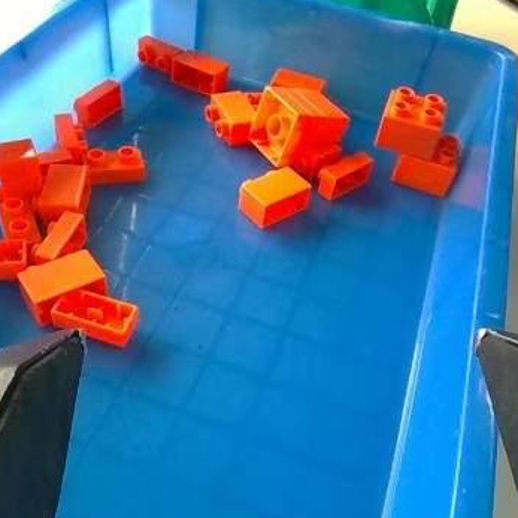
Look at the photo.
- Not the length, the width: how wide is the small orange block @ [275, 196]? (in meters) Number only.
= 0.022
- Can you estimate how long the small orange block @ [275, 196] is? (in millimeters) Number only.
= 33
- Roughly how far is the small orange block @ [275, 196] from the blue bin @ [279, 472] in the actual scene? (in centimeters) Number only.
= 13.1
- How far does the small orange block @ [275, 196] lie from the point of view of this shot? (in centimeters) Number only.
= 27.3
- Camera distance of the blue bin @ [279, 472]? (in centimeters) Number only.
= 20.1
